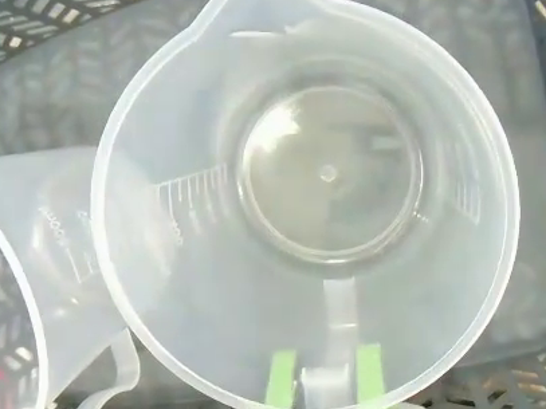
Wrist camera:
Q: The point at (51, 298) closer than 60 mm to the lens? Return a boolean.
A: False
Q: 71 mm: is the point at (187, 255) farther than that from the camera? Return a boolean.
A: True
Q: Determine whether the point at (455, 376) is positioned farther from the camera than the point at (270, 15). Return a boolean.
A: True
